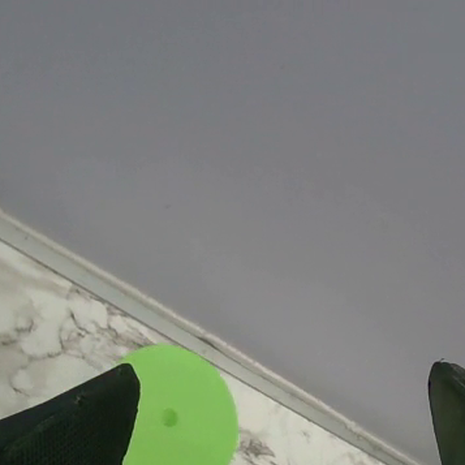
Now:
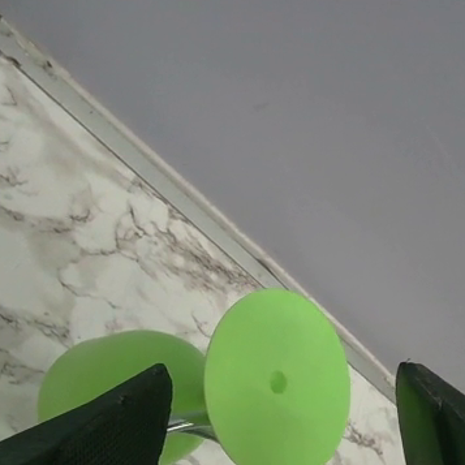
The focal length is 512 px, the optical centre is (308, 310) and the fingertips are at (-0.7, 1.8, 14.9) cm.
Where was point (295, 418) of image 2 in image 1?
[186, 444]
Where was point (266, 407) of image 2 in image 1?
[162, 438]
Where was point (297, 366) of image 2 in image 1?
[185, 402]
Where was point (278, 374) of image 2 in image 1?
[169, 411]
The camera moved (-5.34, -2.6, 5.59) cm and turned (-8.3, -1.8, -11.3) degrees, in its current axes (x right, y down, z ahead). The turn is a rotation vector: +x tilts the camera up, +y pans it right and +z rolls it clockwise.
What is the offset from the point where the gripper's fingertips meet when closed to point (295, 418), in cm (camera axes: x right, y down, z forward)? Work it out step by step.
Match in image 1: (186, 444)
Lens distortion: small
Without the rotation = (186, 444) rotated by (8.3, 1.8, 11.3) degrees = (189, 343)
Shift in x = 189 - 295 = -106 px
Pixels from centre = 189 - 308 = -119 px
Depth = (focal length * move right - pixels from centre * move ahead) / shift = (512 * (-5.34) - (-119) * 5.59) / (-106) = (-2734.08 - (-665.21)) / (-106) = -2068.87 / (-106) = 19.5 cm
Right of the camera = (x - centre x) * depth / focal length = (295 - 308) * 19.5 / 512 = -0.5 cm
Down from the camera = (y - centre y) * depth / focal length = (418 - 310) * 19.5 / 512 = 4.1 cm
Offset = (right, down, depth) - fingertips = (-0.5, 4.1, 19.5) - (-0.7, 1.8, 14.9) = (0.2, 2.3, 4.6) cm
Between the fingers? no
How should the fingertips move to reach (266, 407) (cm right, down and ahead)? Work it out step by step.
Match in image 1: (162, 438)
Lens distortion: small
Without the rotation = (162, 438) rotated by (8.3, 1.8, 11.3) degrees = (168, 333)
Shift in x = 168 - 266 = -98 px
Pixels from centre = 168 - 308 = -140 px
Depth = (focal length * move right - pixels from centre * move ahead) / shift = (512 * (-5.34) - (-140) * 5.59) / (-98) = (-2734.08 - (-782.6)) / (-98) = -1951.48 / (-98) = 19.9 cm
Right of the camera = (x - centre x) * depth / focal length = (266 - 308) * 19.9 / 512 = -1.6 cm
Down from the camera = (y - centre y) * depth / focal length = (407 - 310) * 19.9 / 512 = 3.8 cm
Offset = (right, down, depth) - fingertips = (-1.6, 3.8, 19.9) - (-0.7, 1.8, 14.9) = (-0.9, 2.0, 5.0) cm
Between the fingers? no
